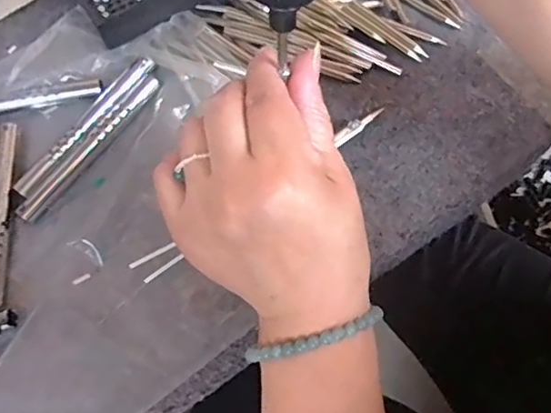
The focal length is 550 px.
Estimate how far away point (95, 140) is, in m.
0.326
